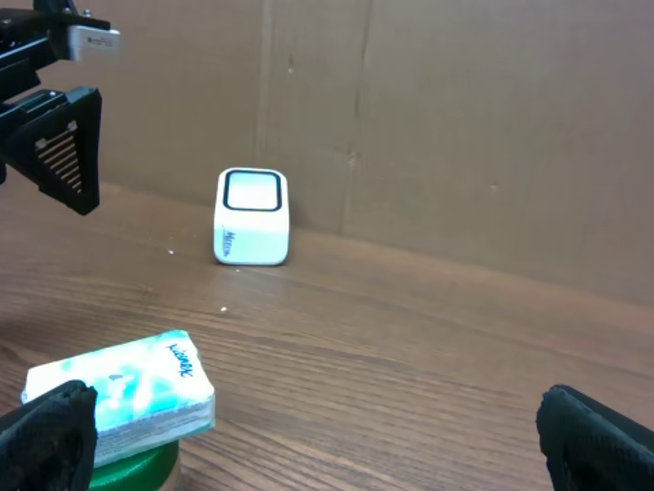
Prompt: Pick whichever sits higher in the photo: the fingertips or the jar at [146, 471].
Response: the fingertips

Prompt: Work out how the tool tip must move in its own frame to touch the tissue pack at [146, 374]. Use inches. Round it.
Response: 3 inches left / 3 inches down / 4 inches forward

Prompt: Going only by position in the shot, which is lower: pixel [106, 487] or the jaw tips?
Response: pixel [106, 487]

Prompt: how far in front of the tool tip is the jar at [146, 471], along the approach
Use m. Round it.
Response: 0.06 meters

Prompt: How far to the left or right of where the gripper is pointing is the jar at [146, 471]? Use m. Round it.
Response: 0.08 meters left

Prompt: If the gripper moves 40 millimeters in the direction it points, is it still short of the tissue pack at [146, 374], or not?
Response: yes

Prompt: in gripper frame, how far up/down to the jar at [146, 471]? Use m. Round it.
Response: 0.10 meters down

